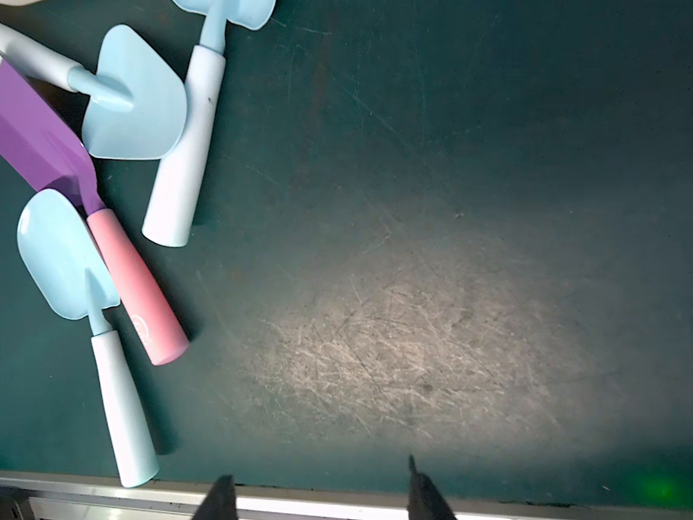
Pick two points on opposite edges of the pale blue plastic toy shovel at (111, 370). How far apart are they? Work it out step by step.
Physical span ≈ 20.0 cm
Opposite edges: (35, 196), (156, 471)
Span in the image = √((156 − 35)² + (471 − 196)²) = 300 px
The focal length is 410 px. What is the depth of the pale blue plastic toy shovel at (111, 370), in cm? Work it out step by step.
Depth = focal length × physical span / span in the image = 410 × 20.0 / 300 = 27.3 cm
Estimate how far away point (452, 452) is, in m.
0.23
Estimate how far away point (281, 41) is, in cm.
21.2
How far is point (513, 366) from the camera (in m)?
0.21
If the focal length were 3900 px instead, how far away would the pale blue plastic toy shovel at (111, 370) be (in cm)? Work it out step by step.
Depth = focal length × physical span / span in the image = 3900 × 20.0 / 300 = 260.0 cm
